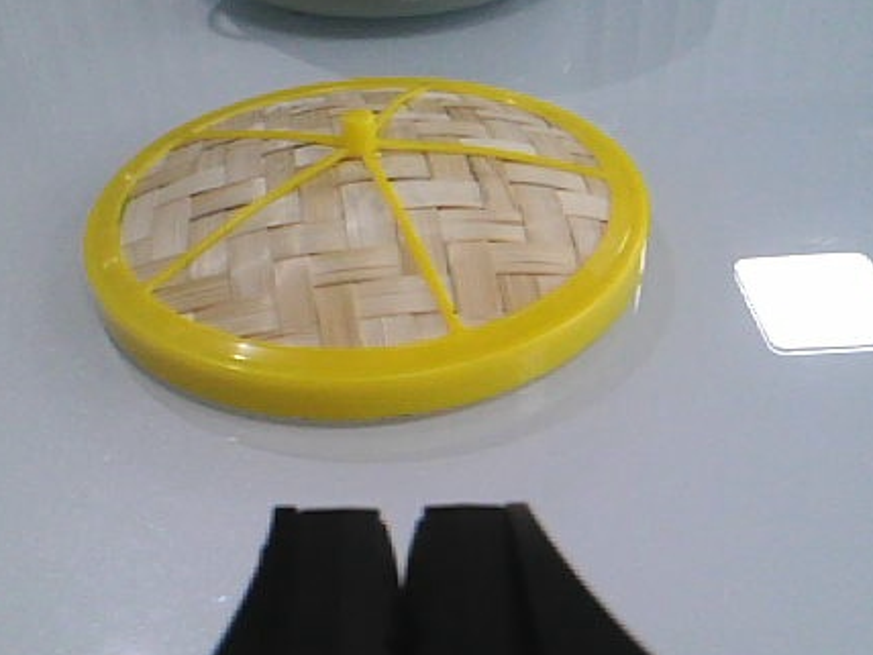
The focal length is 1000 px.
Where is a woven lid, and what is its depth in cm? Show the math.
Location: (364, 247)
Edge pixels: (86, 248), (641, 248)
Apparent size = 641 - 86 = 555 px
Physical size ≈ 20.8 cm
Depth = focal length · physical size / apparent size = 1000 · 20.8 / 555 = 37.5 cm
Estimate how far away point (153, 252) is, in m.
0.373
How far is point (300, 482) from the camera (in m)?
0.311
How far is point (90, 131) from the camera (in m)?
0.502
